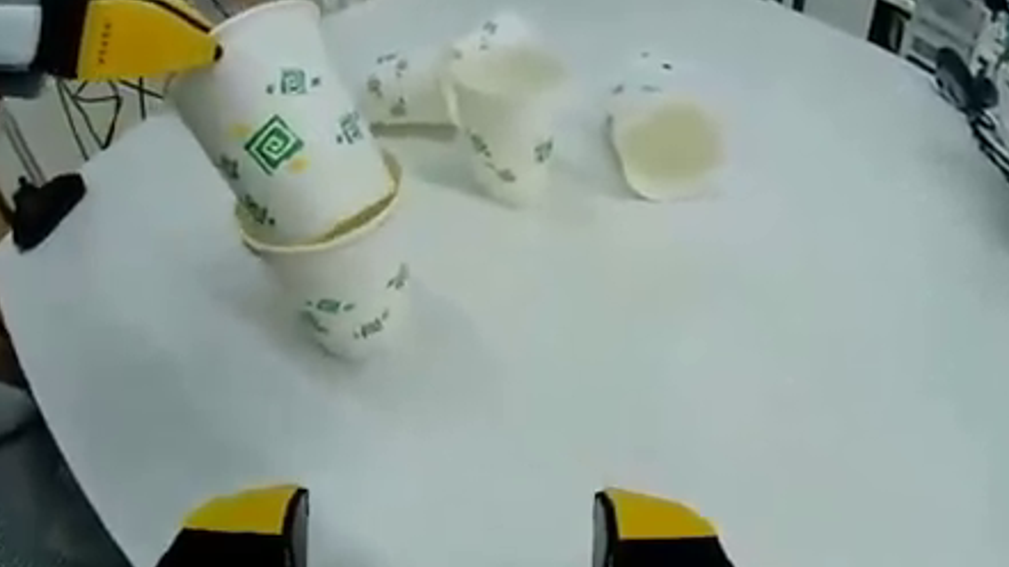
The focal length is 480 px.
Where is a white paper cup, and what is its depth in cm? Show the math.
Pixel: (513, 85)
Edge pixels: (458, 112), (555, 132)
Span in pixels = √((555 − 458)² + (132 − 112)²) = 99 px
True span ≈ 5.8 cm
Depth = focal length × true span ÷ span in pixels = 480 × 5.8 ÷ 99 = 28.1 cm
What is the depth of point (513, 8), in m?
0.629
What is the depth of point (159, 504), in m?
0.179
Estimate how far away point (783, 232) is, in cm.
27.4
